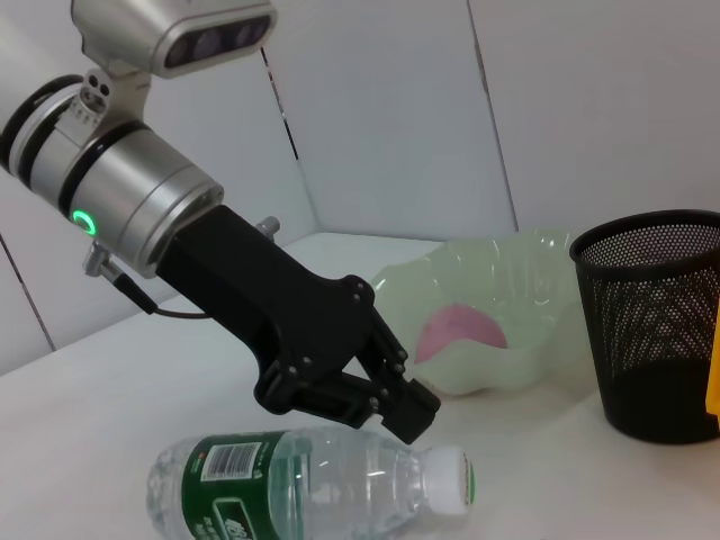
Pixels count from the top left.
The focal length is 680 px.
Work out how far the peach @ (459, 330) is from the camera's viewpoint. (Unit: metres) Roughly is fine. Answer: Its depth is about 0.47 m.
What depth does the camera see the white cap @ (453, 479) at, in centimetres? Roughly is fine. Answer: 32 cm or so.
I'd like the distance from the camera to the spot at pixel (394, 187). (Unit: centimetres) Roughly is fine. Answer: 85 cm or so.
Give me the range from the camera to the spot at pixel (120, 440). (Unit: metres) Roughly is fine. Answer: 0.56 m or so.
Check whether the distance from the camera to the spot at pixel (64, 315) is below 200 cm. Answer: Yep.
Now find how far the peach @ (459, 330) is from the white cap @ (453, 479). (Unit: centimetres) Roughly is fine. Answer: That's roughly 16 cm.
